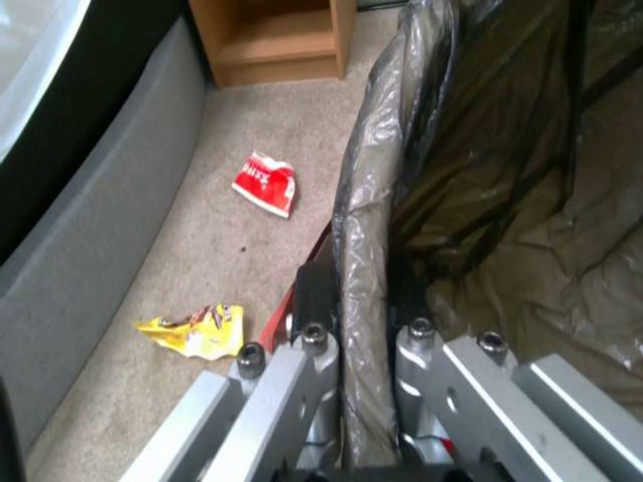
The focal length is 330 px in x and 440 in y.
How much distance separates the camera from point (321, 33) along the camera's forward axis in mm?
1050

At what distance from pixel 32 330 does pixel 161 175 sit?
1.168 feet

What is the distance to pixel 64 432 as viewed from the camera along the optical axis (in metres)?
0.60

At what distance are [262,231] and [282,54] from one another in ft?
1.63

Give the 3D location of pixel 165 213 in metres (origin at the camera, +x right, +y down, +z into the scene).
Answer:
(-0.390, -0.060, 0.827)

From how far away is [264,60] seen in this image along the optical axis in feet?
3.43

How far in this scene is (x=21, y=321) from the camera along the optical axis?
0.53 metres

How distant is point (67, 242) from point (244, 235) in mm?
331

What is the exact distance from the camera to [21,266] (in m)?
0.53

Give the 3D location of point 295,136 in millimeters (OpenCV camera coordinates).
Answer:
(-72, -227, 923)

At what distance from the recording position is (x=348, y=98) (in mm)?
968

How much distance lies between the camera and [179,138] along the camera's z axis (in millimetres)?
874

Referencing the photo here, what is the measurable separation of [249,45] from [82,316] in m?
0.78

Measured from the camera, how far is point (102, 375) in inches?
25.57

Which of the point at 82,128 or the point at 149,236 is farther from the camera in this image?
the point at 149,236

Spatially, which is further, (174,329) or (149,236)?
(149,236)

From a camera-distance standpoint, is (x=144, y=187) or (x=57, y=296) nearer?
(x=57, y=296)

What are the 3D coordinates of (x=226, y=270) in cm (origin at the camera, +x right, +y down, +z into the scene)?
(-20.9, 4.1, 73.0)

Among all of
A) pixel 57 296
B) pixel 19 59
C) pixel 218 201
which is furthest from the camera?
pixel 218 201

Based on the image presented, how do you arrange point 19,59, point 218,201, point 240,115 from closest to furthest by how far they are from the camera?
point 19,59, point 218,201, point 240,115

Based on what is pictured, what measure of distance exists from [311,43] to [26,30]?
0.71 m

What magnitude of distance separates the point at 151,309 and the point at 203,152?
0.39 metres

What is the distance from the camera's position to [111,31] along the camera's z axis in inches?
26.03
